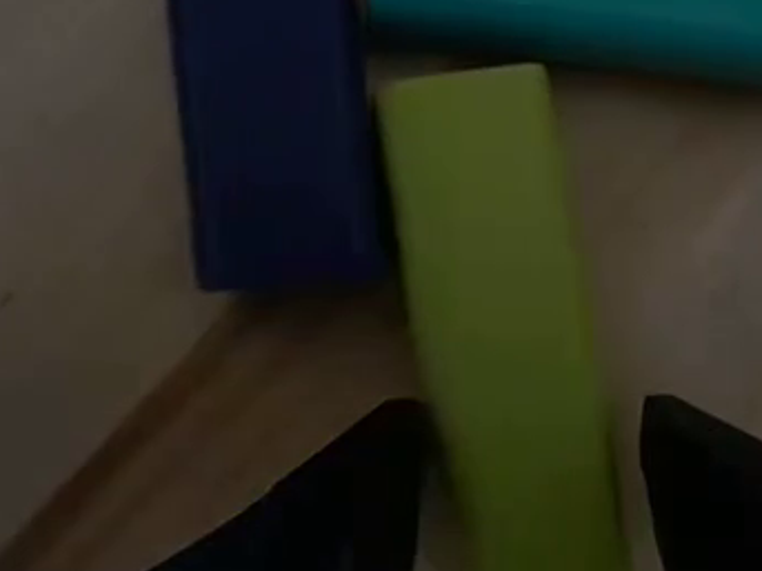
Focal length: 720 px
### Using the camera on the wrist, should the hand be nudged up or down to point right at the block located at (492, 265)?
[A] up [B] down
A

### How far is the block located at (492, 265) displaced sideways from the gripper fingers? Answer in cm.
Left 0.6cm

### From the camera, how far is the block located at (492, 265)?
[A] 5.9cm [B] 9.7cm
B

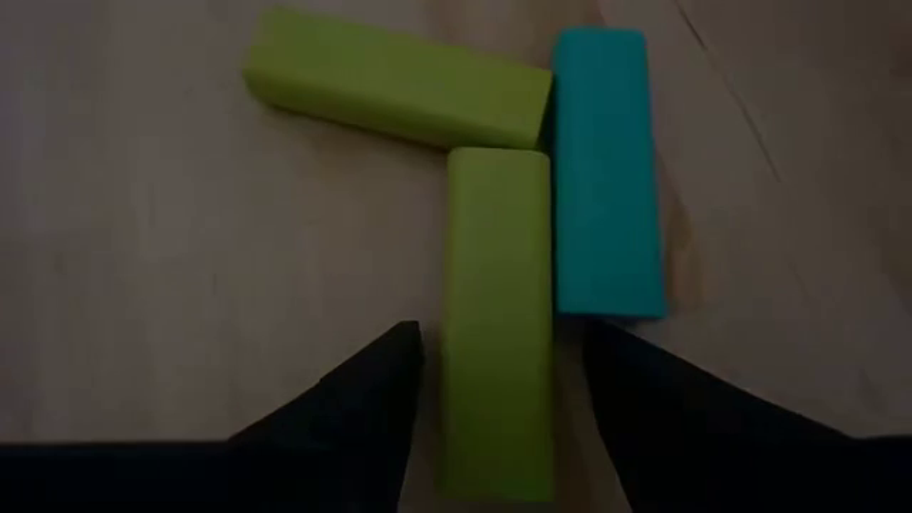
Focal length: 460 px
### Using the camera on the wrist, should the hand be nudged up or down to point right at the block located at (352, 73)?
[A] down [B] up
B

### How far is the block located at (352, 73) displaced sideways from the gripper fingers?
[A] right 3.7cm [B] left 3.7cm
B

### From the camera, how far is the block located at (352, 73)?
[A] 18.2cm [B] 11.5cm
B

